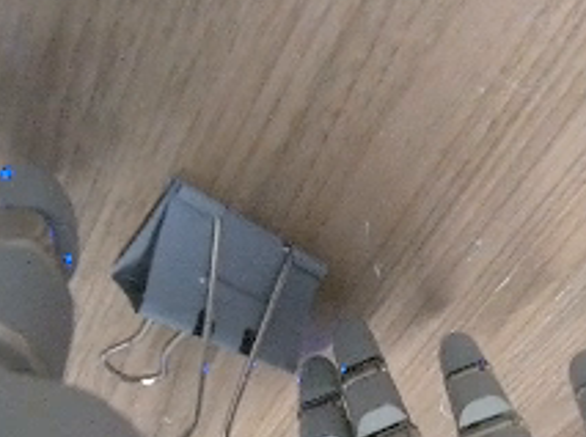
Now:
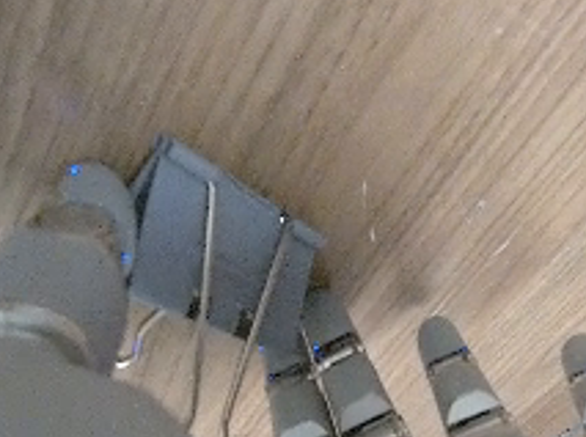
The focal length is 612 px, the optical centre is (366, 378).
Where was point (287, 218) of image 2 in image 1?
[290, 248]
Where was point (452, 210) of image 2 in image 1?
[451, 247]
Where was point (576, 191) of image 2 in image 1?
[572, 231]
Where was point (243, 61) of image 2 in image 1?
[253, 118]
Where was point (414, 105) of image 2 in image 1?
[407, 154]
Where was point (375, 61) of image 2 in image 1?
[370, 116]
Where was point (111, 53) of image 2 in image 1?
[142, 112]
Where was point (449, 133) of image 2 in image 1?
[443, 178]
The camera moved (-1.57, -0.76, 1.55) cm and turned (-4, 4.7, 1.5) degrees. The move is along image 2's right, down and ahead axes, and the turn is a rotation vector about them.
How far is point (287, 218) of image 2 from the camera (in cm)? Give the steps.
Same point in image 1: (290, 248)
Lens distortion: small, but non-square pixels can throw off triangulation
Estimated depth ≈ 14.5 cm
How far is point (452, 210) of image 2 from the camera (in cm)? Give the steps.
Same point in image 1: (451, 247)
Lens distortion: small, but non-square pixels can throw off triangulation
Estimated depth ≈ 18.6 cm
